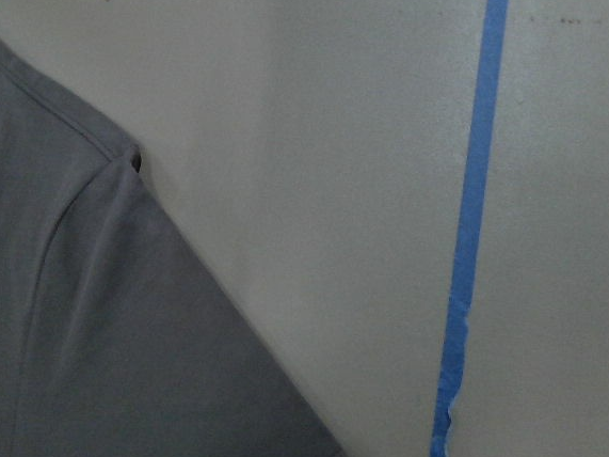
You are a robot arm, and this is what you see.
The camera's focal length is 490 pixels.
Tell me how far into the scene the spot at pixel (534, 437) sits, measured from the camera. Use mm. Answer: Approximately 209 mm
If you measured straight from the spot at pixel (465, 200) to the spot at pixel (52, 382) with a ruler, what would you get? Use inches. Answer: Approximately 8.6 in
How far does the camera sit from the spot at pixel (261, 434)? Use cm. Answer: Approximately 22.5 cm
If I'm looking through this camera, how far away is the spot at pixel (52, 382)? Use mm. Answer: Approximately 242 mm
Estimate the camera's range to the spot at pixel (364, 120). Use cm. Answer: Approximately 24.3 cm
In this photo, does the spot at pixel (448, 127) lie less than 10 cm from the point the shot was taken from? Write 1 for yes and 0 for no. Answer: 0
